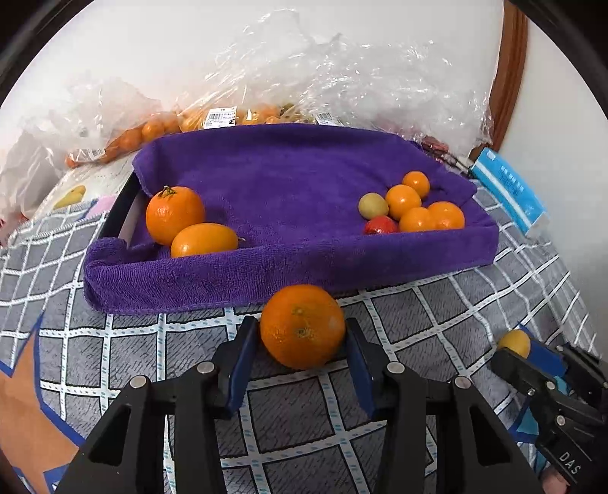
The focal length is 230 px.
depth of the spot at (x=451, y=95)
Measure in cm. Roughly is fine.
Estimated at 31 cm.
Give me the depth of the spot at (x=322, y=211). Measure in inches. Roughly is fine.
7 in from the camera.
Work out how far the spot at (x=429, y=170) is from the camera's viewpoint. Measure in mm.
The camera is 234 mm from the spot at (x=429, y=170).
